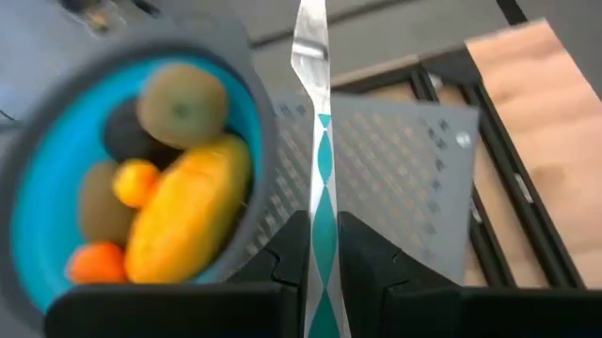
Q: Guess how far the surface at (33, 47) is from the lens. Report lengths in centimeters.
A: about 210.5 centimeters
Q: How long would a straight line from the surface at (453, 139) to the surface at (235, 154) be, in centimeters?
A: about 15.6 centimeters
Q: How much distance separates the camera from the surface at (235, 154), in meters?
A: about 0.200 meters
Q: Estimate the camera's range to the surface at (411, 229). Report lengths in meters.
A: about 0.207 meters
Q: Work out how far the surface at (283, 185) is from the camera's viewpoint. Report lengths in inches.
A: about 9.5 inches
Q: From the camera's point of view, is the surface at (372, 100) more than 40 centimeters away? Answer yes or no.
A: no
